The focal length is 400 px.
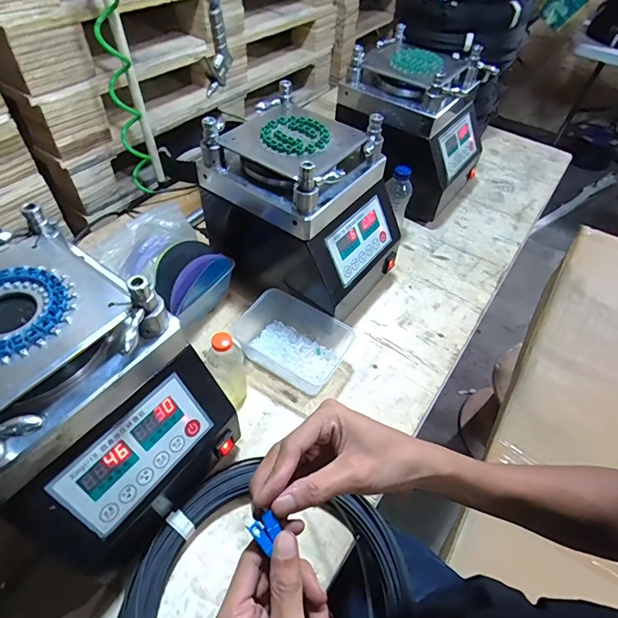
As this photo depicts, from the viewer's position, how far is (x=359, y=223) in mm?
655

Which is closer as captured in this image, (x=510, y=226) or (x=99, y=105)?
(x=99, y=105)

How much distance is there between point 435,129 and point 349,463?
68.1cm

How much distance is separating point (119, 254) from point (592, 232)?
1225mm

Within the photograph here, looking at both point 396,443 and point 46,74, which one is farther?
point 46,74

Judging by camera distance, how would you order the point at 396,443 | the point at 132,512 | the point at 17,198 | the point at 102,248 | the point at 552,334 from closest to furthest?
the point at 396,443 < the point at 132,512 < the point at 102,248 < the point at 17,198 < the point at 552,334

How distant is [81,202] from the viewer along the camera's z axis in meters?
0.916

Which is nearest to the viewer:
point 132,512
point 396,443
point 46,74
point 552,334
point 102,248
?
point 396,443

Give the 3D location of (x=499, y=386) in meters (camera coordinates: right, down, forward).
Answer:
(0.568, 0.231, 1.208)

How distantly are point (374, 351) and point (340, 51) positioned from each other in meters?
1.212

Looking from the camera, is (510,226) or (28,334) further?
(510,226)

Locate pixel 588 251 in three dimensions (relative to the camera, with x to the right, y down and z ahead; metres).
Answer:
(0.752, -0.156, 1.090)

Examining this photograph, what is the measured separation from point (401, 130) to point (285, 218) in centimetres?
40.2

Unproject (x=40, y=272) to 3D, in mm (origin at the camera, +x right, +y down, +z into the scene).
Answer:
(-267, -36, 403)

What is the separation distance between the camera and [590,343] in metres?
0.932

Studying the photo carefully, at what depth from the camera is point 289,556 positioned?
27.8cm

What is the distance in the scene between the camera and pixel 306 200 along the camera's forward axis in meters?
0.542

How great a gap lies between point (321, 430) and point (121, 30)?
82.4 centimetres

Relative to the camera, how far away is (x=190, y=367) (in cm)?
46.0

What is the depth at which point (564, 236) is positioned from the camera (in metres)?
2.320

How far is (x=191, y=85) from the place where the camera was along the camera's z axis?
43.57 inches

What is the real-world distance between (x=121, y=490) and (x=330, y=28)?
4.579ft

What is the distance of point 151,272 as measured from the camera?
0.662 meters
